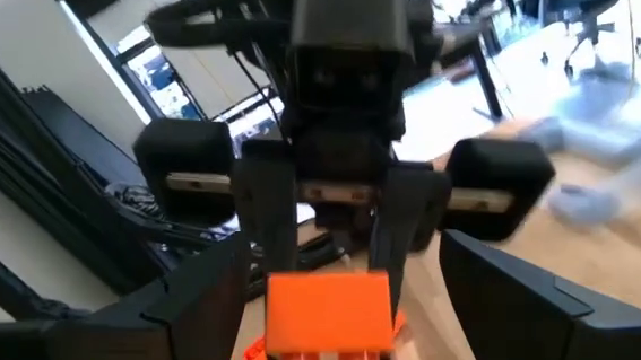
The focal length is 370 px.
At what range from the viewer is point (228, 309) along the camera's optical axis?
8.6 centimetres

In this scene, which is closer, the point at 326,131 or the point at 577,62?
the point at 326,131

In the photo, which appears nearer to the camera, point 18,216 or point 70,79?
point 18,216

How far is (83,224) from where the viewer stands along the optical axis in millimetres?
2540

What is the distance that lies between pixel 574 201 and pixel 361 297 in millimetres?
460

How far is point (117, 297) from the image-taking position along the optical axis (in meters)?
2.962

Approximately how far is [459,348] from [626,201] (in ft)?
0.886

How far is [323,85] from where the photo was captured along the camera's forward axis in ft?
0.523

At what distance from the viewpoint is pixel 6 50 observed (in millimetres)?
2783

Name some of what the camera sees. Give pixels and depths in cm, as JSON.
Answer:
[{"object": "block", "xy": [329, 319], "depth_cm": 9.0}]

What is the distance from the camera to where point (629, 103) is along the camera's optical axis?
84.43 inches

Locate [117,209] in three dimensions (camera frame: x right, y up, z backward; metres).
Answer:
(-0.326, -0.047, -0.580)

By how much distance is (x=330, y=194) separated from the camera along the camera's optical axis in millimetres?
175

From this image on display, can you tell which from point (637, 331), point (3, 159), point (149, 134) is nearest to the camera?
point (637, 331)

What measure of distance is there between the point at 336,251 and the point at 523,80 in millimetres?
2998

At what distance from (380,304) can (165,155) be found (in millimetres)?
116

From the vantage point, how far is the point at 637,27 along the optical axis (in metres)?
2.739

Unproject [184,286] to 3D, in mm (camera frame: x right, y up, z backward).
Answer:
(-27, -21, -71)
